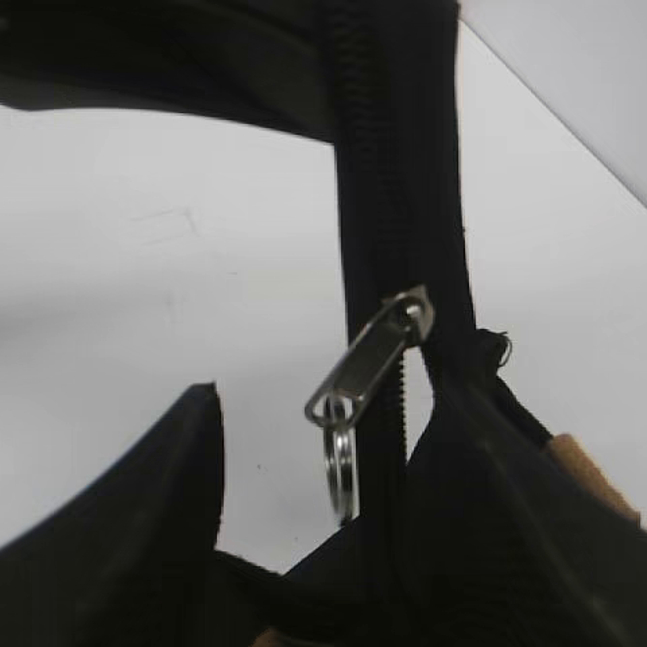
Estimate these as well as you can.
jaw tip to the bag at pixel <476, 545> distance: 3 centimeters
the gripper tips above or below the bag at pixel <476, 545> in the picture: above
